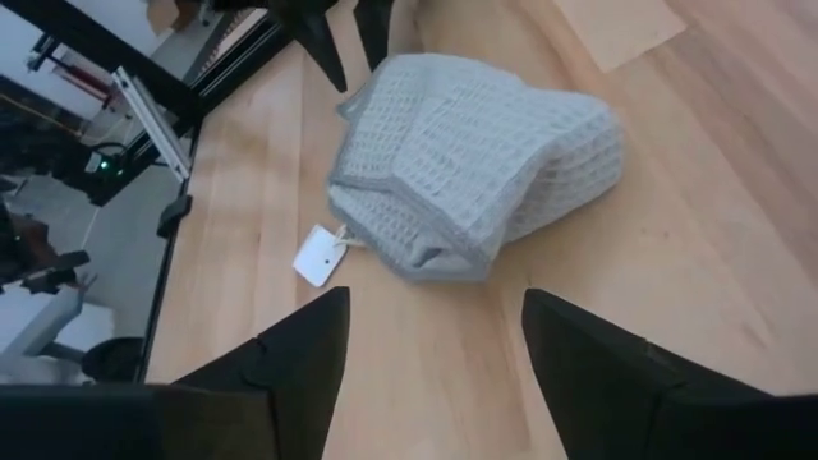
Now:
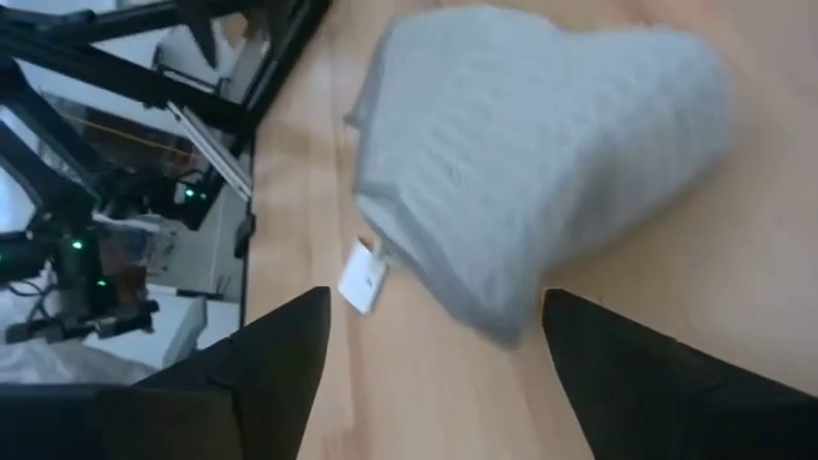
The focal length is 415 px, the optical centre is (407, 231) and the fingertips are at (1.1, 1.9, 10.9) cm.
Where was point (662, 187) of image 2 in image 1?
[581, 200]
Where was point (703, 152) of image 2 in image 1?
[606, 179]
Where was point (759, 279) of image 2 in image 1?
[631, 270]
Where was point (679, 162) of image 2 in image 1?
[590, 183]
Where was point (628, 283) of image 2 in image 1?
[545, 264]
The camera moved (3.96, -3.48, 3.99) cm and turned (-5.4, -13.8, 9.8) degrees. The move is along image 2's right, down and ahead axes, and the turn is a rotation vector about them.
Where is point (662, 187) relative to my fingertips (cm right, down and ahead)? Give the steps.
Match in image 1: (581, 200)
Lens distortion: small
Without the rotation = (581, 200) rotated by (5.4, 13.8, -9.8) degrees = (705, 109)
Parallax in y = 109 - 187 = -78 px
Pixels from centre = 109 - 231 = -122 px
Depth = (focal length × move down - pixels from centre × move ahead) / parallax = (415 × (-3.48) - (-122) × 3.99) / (-78) = (-1444.2 - (-486.78)) / (-78) = -957.42 / (-78) = 12.3 cm
Right of the camera = (x - centre x) × depth / focal length = (662 - 407) × 12.3 / 415 = 7.6 cm
Down from the camera = (y - centre y) × depth / focal length = (187 - 231) × 12.3 / 415 = -1.3 cm
From the fingertips = (right, down, depth) - fingertips = (7.6, -1.3, 12.3) - (1.1, 1.9, 10.9) = (6.5, -3.2, 1.4) cm
Between the fingers? no
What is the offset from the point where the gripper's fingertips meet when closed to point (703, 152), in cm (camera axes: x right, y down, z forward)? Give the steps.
Match in image 1: (606, 179)
Lens distortion: small
Without the rotation = (606, 179) rotated by (5.4, 13.8, -9.8) degrees = (736, 77)
Parallax in y = 77 - 152 = -75 px
Pixels from centre = 77 - 231 = -154 px
Depth = (focal length × move down - pixels from centre × move ahead) / parallax = (415 × (-3.48) - (-154) × 3.99) / (-75) = (-1444.2 - (-614.46)) / (-75) = -829.74 / (-75) = 11.1 cm
Right of the camera = (x - centre x) × depth / focal length = (703 - 407) × 11.1 / 415 = 7.9 cm
Down from the camera = (y - centre y) × depth / focal length = (152 - 231) × 11.1 / 415 = -2.1 cm
From the fingertips = (right, down, depth) - fingertips = (7.9, -2.1, 11.1) - (1.1, 1.9, 10.9) = (6.8, -4.0, 0.2) cm
Between the fingers? no
